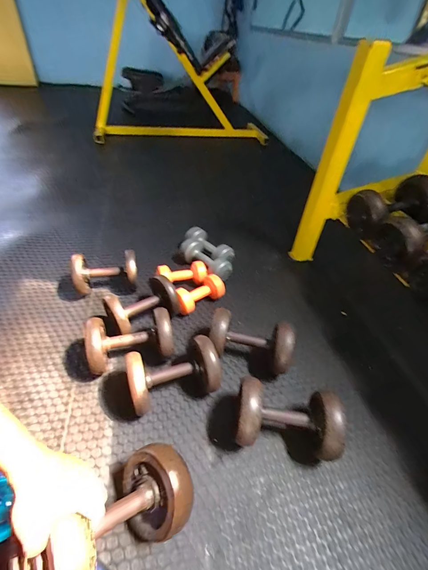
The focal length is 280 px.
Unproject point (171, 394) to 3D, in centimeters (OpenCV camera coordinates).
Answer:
(-11.0, 28.6, 72.3)

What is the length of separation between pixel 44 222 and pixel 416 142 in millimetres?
1766

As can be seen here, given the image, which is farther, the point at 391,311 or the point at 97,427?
the point at 391,311

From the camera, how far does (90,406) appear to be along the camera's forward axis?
674 millimetres

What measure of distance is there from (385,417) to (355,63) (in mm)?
953

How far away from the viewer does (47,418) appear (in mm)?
645

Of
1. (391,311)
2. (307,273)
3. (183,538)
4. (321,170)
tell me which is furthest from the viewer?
(307,273)

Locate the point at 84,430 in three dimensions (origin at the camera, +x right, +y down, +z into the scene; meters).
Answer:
(-0.296, 0.333, 0.634)

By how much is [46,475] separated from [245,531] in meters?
0.408

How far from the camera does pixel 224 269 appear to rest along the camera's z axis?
996 mm

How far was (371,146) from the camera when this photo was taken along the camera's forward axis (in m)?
1.340

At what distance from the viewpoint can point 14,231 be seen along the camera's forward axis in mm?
1203

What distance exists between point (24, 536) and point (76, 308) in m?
0.653

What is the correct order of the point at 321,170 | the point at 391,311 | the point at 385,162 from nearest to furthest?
the point at 391,311, the point at 321,170, the point at 385,162

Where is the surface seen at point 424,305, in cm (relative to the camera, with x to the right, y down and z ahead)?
(58.7, 5.7, 77.4)

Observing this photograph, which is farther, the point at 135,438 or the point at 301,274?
the point at 301,274

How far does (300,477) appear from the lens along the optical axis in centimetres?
60.6

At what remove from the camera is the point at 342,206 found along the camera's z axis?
3.300ft

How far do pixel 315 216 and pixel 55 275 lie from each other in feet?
3.265

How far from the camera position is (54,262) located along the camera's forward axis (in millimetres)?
1050

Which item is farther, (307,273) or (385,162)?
(385,162)

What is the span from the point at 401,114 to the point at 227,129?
1348mm

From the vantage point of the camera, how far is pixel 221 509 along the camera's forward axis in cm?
55.4
